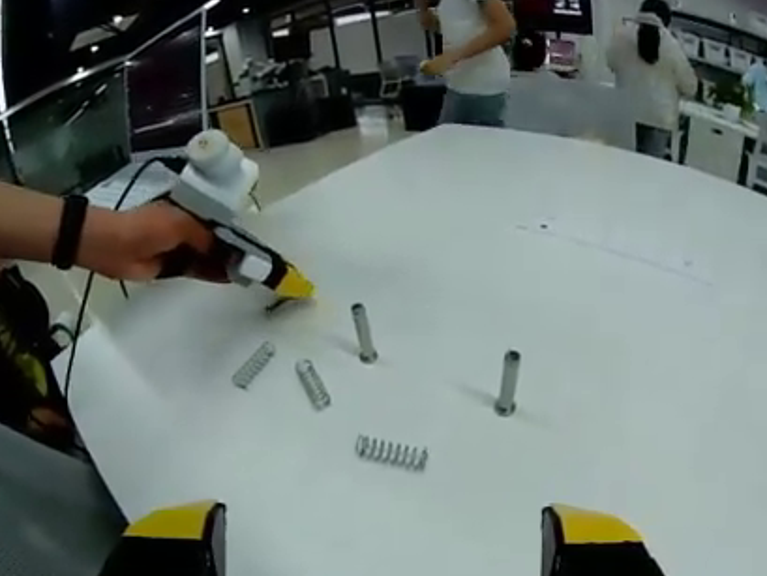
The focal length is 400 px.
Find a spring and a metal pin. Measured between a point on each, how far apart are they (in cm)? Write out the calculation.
Spring: pixel (370, 447), depth ≈ 28.9 cm
Metal pin: pixel (503, 406), depth ≈ 29.3 cm
Gap across the image ≈ 10.7 cm
Depth gap = 29.3 - 28.9 = 0.4 cm
Total distance = √(gap across the image² + depth gap²) = √(10.7² + 0.4²) = 10.7 cm
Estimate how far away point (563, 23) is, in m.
2.129
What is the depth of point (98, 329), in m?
0.490
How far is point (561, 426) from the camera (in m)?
0.276
